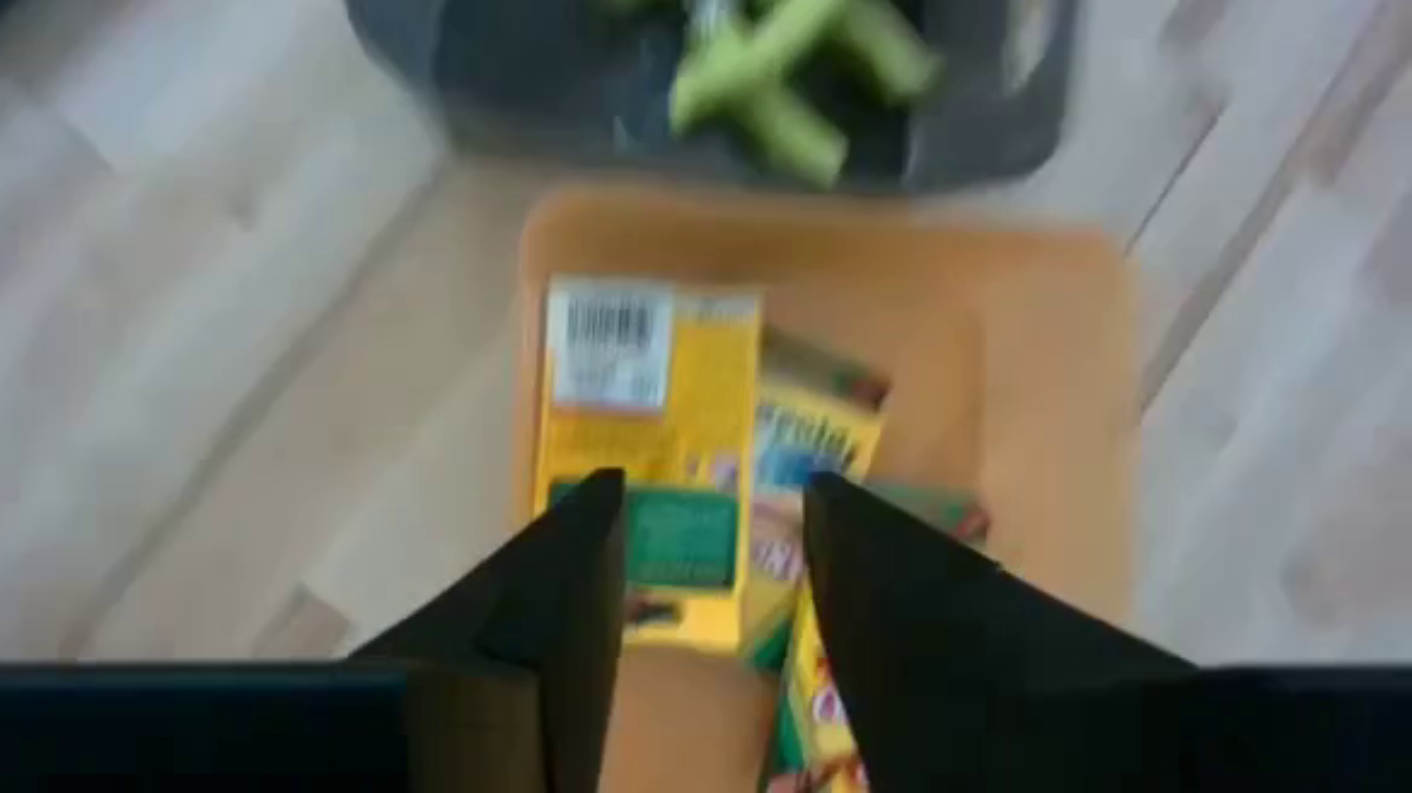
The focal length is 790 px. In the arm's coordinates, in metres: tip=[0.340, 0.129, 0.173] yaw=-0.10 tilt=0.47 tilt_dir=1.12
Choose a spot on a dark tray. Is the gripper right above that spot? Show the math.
Dark tray: pixel (545, 76)
Where the gripper would land: (599, 466)
Gap right in the image ~ -0.019 m
Gap up in the image ~ 0.129 m
Image right, in the arm's axes = (cos(yaw), sin(yaw)) = (cos(-0.10), sin(-0.10)) = (0.995, -0.100)
Image up, in the arm's axes = (-sin(yaw), cos(yaw)) = (0.100, 0.995)
Move = gap right * image right + gap up * image up = -0.019 * (0.995, -0.100) + 0.129 * (0.100, 0.995) = (-0.006, 0.130) m
Goal = tip + move = (0.340, 0.129) + (-0.006, 0.130) = (0.334, 0.259) m
Length of the move = sqrt((-0.006)**2 + 0.130**2) = 0.130 m
Lined up (within 0.02 m)? 0.130 >= 0.02, so no
